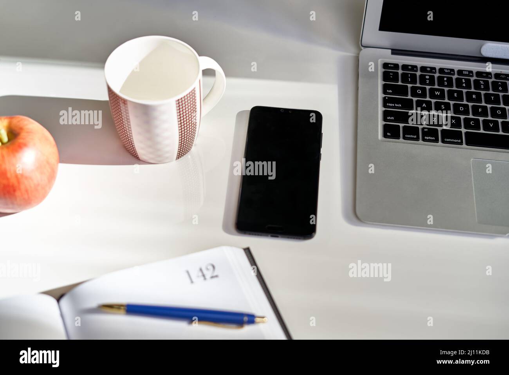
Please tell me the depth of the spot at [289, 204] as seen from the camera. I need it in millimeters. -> 673 millimeters.
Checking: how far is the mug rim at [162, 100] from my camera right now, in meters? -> 0.64 meters.
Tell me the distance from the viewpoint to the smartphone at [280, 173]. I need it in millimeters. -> 692 millimeters.
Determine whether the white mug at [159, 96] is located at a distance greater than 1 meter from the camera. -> Nope.
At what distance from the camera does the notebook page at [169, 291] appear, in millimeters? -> 627 millimeters.
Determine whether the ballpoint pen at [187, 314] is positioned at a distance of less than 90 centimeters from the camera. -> Yep.
